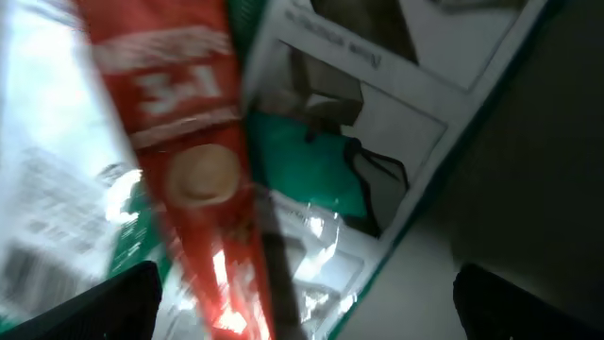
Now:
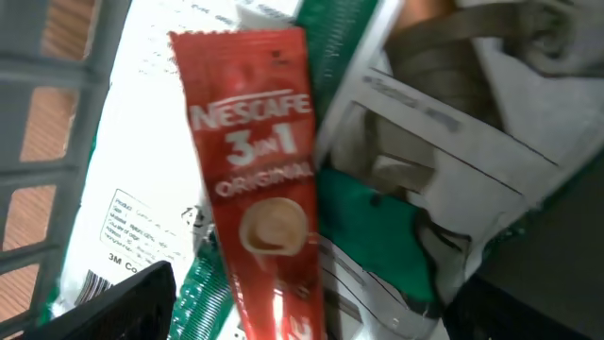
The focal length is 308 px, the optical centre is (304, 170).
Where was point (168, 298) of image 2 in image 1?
on the gripper
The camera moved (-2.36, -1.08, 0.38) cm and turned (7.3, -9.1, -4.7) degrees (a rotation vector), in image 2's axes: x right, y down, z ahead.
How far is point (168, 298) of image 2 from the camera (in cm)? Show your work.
Match in image 1: it moves with the camera, so can't triangulate
Depth by eye ≈ 9.4 cm
